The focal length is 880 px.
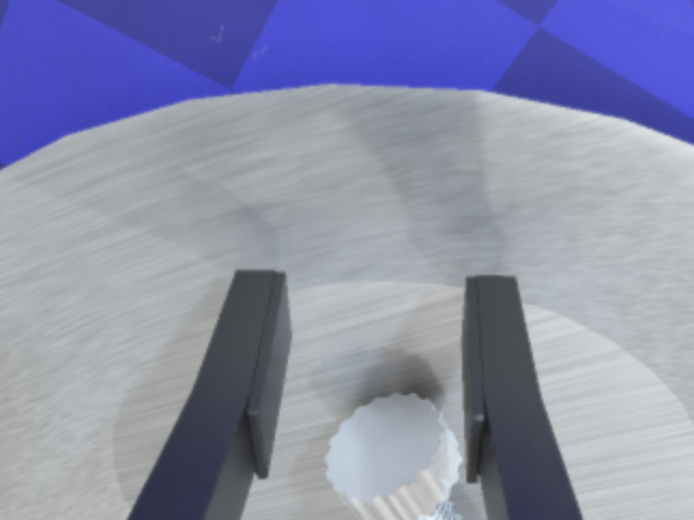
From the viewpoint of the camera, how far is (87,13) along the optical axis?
0.523 ft

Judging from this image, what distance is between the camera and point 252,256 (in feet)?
0.592

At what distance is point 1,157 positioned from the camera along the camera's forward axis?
183 millimetres

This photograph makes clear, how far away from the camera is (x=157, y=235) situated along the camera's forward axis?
17.4 centimetres

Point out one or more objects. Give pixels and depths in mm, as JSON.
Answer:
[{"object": "plate", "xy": [649, 316], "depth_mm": 178}, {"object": "bolt", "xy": [405, 484], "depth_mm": 187}]

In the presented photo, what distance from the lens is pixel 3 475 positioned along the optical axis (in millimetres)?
234

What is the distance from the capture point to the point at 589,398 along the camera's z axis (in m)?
0.202

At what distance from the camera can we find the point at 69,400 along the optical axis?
21.9 centimetres

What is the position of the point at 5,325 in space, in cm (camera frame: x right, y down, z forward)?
(-7.2, 1.4, 19.4)

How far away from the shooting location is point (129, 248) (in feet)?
0.580
